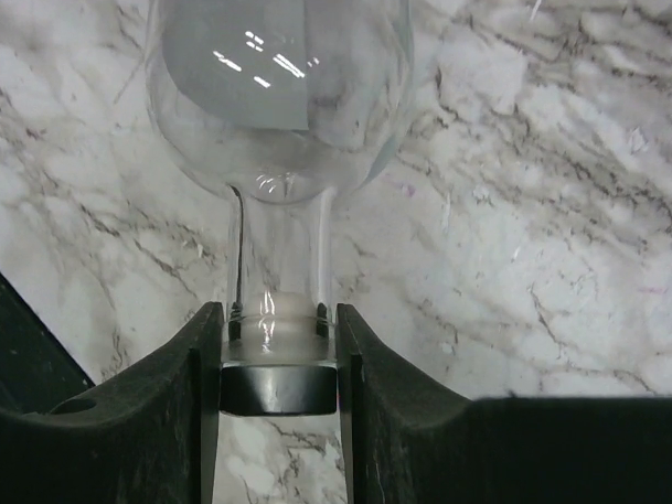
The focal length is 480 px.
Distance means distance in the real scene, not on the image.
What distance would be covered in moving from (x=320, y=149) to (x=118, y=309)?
0.545ft

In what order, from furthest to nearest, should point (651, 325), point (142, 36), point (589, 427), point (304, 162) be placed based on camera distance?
point (142, 36)
point (651, 325)
point (304, 162)
point (589, 427)

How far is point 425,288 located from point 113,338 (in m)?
0.171

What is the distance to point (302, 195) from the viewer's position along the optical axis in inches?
5.88

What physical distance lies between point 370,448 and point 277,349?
0.176ft

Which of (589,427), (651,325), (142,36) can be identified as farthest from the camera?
(142,36)

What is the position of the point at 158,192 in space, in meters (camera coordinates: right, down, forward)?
(-0.097, -0.032, 0.255)

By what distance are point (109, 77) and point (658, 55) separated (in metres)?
0.272

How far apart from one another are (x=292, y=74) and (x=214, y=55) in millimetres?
27

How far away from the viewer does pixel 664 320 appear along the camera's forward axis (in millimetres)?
214

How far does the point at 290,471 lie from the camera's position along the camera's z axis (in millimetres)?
239

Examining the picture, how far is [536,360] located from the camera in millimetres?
222

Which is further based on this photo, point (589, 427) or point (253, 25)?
point (253, 25)

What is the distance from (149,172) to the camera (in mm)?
256

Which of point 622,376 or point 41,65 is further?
point 41,65

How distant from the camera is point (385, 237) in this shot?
0.769 ft

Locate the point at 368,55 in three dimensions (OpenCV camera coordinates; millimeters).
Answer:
(11, -67, 165)

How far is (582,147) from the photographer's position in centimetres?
22.1

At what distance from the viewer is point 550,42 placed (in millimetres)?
225

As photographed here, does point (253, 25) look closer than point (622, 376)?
Yes

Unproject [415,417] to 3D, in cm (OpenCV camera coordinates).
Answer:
(1.0, 2.2, 6.4)

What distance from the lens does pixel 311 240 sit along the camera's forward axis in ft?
0.471

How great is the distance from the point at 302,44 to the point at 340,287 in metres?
0.118
